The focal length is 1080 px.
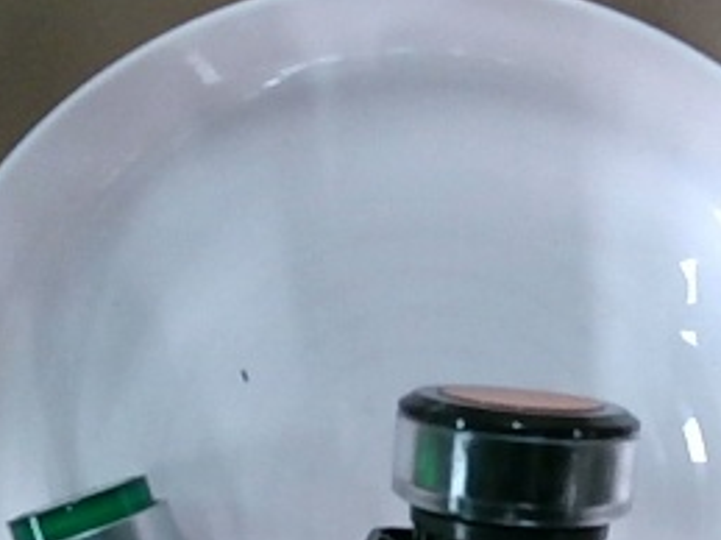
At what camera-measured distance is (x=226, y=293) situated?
7.87 inches

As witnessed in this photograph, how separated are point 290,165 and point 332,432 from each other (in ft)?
0.158

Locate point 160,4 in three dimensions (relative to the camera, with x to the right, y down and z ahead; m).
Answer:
(-0.035, -0.048, 0.208)

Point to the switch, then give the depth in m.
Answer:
[513, 521], 0.139 m

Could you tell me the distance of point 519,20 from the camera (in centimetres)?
18.1

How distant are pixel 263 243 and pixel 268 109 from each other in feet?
0.076

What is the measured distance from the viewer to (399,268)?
194mm

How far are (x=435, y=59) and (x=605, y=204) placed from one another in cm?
3.8

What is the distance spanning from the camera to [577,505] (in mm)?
139

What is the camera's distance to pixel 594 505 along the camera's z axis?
14.0 centimetres

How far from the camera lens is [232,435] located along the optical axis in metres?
0.200

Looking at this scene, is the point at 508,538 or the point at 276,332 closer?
the point at 508,538

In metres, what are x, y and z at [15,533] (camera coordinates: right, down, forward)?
(-0.055, 0.043, 0.183)

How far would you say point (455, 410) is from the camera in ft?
0.470

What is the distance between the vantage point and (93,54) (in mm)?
211

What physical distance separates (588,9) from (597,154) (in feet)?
0.081

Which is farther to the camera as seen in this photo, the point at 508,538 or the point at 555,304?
the point at 555,304
